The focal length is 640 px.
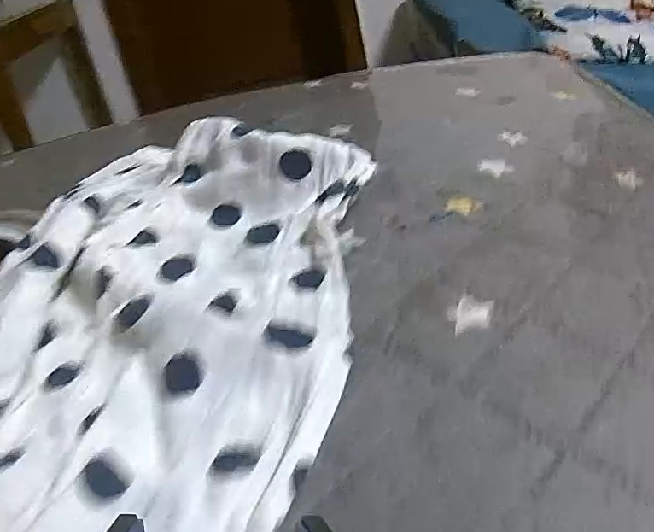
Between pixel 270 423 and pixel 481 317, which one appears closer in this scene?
pixel 270 423

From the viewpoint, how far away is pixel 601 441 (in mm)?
205

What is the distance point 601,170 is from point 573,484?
0.840 feet

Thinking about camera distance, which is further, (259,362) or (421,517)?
(259,362)

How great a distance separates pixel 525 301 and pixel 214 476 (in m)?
0.160

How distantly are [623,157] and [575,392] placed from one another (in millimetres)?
238

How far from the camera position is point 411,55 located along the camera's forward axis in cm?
221.9

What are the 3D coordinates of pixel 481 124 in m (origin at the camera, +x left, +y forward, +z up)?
(-0.122, 0.475, 0.112)

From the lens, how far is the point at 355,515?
0.196 metres

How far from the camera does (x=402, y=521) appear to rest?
0.191 meters

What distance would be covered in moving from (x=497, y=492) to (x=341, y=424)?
0.065 m

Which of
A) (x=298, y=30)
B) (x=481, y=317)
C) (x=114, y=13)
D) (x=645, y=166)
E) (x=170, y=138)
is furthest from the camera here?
(x=298, y=30)

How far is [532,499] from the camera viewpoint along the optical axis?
7.47 inches

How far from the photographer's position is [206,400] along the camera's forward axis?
236 millimetres

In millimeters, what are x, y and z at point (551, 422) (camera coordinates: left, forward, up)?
(-84, 217, -54)

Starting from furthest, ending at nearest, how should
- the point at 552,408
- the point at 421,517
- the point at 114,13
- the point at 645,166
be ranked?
the point at 114,13
the point at 645,166
the point at 552,408
the point at 421,517

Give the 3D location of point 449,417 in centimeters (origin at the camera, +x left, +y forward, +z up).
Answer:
(-4.6, 22.7, -5.4)

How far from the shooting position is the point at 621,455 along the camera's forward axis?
19.9cm

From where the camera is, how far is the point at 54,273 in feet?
0.985

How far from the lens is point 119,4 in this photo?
209.5 centimetres

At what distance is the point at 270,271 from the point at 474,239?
0.109 metres

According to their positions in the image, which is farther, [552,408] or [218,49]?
[218,49]

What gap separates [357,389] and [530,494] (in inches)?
3.25
